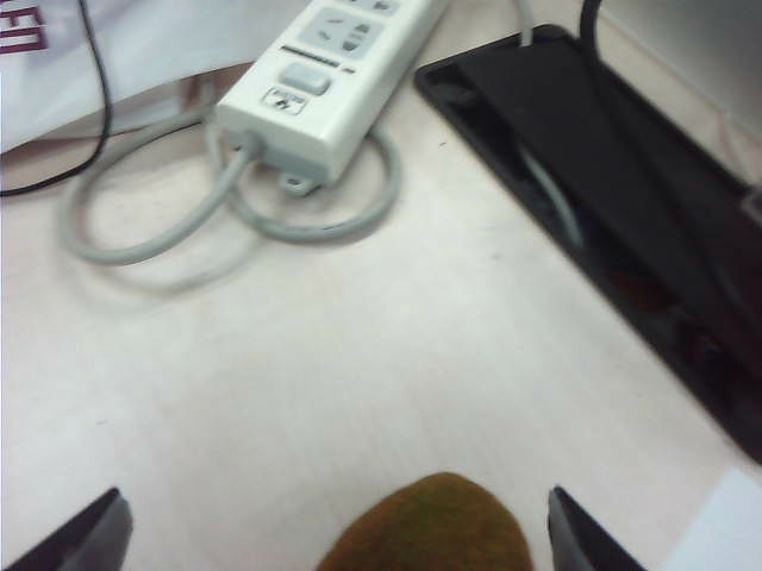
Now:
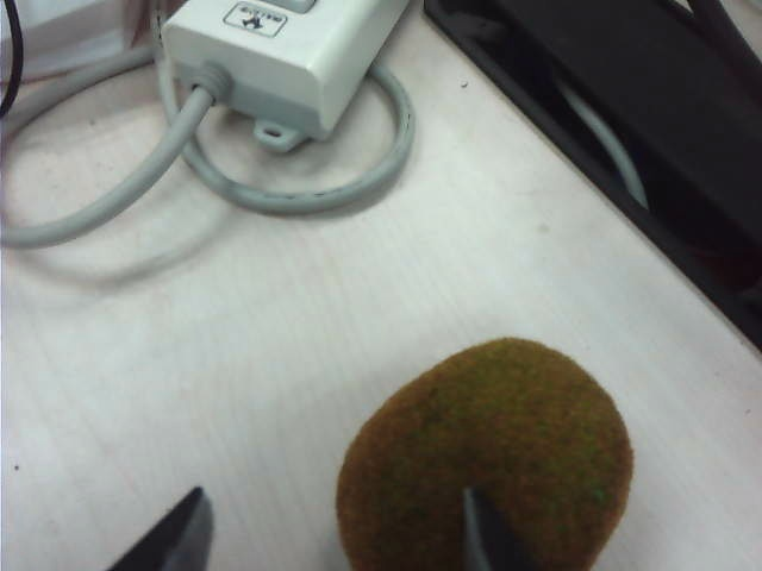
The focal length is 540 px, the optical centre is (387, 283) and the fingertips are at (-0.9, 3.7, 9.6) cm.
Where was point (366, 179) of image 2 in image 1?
[362, 216]
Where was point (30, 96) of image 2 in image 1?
[109, 148]
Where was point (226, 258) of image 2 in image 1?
[255, 275]
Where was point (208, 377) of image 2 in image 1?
[240, 364]
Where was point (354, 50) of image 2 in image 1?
[356, 121]
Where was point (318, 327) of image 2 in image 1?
[323, 329]
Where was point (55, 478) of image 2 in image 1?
[130, 431]
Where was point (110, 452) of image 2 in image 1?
[169, 413]
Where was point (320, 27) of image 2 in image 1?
[331, 107]
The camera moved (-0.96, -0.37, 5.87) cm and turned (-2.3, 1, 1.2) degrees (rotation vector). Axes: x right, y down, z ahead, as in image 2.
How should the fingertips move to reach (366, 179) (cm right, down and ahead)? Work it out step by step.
Match in image 1: (362, 216)
Lens distortion: small
Corrected for the turn = (362, 216) rotated by (2.3, -1, -1.2) degrees = (351, 194)
Shift in x = 351 − 366 = -15 px
Pixels from centre = 351 − 387 = -36 px
Depth = (focal length × move right − pixels from centre × move ahead) / shift = (540 × (-0.96) − (-36) × 5.87) / (-15) = (-518.4 − (-211.32)) / (-15) = -307.08 / (-15) = 20.5 cm
Right of the camera = (x − centre x) × depth / focal length = (366 − 387) × 20.5 / 540 = -0.8 cm
Down from the camera = (y − centre y) × depth / focal length = (179 − 283) × 20.5 / 540 = -3.9 cm
From the fingertips = (right, down, depth) − fingertips = (-0.8, -3.9, 20.5) − (-0.9, 3.7, 9.6) = (0.1, -7.6, 10.9) cm
If I closed now, would that point be between the fingertips? no
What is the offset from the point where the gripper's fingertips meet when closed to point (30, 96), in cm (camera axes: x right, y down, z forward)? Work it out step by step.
Match in image 1: (109, 148)
Lens distortion: small
Corrected for the turn = (109, 148) rotated by (2.3, -1, -1.2) degrees = (91, 129)
Shift in x = 91 − 30 = 61 px
Pixels from centre = 91 − 387 = -296 px
Depth = (focal length × move right − pixels from centre × move ahead) / shift = (540 × (-0.96) − (-296) × 5.87) / 61 = (-518.4 − (-1737.52)) / 61 = 1219.12 / 61 = 20.0 cm
Right of the camera = (x − centre x) × depth / focal length = (30 − 387) × 20.0 / 540 = -13.2 cm
Down from the camera = (y − centre y) × depth / focal length = (96 − 283) × 20.0 / 540 = -6.9 cm
From the fingertips = (right, down, depth) − fingertips = (-13.2, -6.9, 20.0) − (-0.9, 3.7, 9.6) = (-12.3, -10.6, 10.4) cm
If I closed now, would that point be between the fingertips? no
